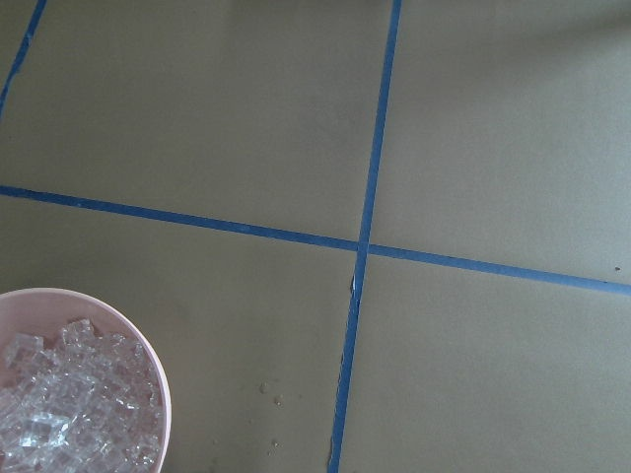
<question>From where this photo was taken, how far away is the spot at x=161, y=158 in mm? Reply in plain English.</question>
<answer>476 mm, roughly.</answer>
<question>From where this photo was taken, how far away is the spot at x=555, y=334 in mm? Reply in plain English.</question>
<answer>446 mm, roughly.</answer>
<question>From where this photo was taken, how far away is the spot at x=166, y=407 in mm? Reply in plain English.</question>
<answer>328 mm, roughly.</answer>
<question>From where this photo was taken, how far away is the spot at x=59, y=365 in mm? Reply in plain English.</question>
<answer>382 mm, roughly.</answer>
<question>From where this photo was taken, how far away is the spot at x=72, y=130 in mm? Reply in plain English.</question>
<answer>480 mm, roughly.</answer>
<question>From where this photo was taken, how far away is the spot at x=26, y=328 in mm? Reply in plain English.</question>
<answer>386 mm, roughly.</answer>
